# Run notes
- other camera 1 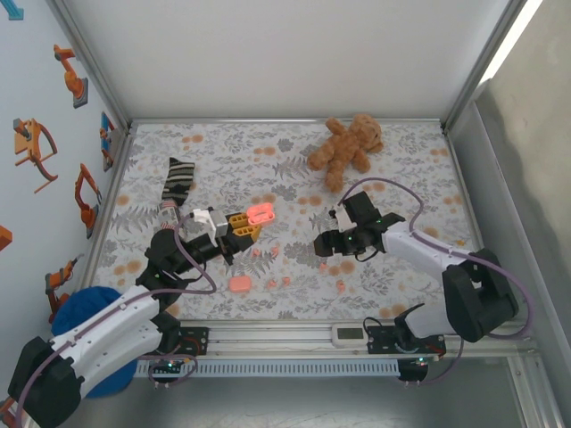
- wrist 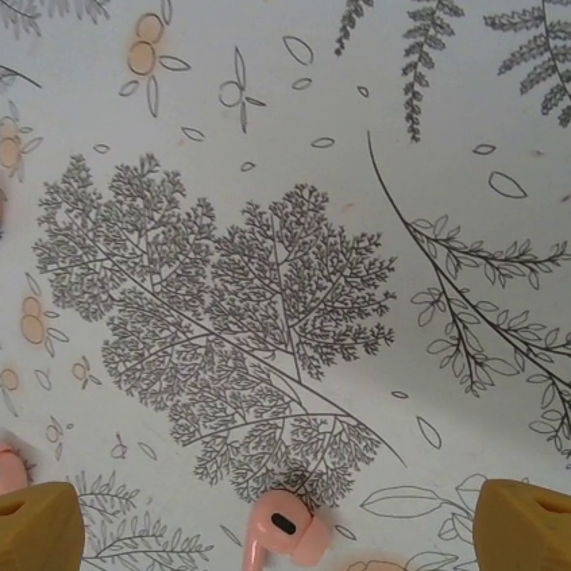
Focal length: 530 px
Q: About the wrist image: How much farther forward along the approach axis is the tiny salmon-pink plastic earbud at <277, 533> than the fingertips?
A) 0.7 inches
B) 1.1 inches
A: B) 1.1 inches
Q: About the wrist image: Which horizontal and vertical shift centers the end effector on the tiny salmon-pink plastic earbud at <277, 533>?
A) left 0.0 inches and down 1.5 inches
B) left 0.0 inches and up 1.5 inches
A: A) left 0.0 inches and down 1.5 inches
